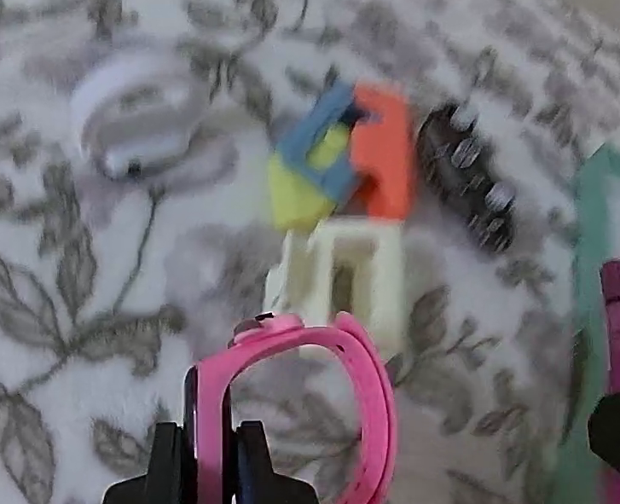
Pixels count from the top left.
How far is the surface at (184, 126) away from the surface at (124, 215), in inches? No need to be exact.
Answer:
2 in.
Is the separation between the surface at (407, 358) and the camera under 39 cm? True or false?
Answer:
True.
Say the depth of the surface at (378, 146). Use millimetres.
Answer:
231 mm.
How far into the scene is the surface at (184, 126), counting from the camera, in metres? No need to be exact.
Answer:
0.22 m.
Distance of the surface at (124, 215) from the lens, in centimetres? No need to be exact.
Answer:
21 cm.
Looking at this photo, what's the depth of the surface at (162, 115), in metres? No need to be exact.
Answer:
0.22 m.
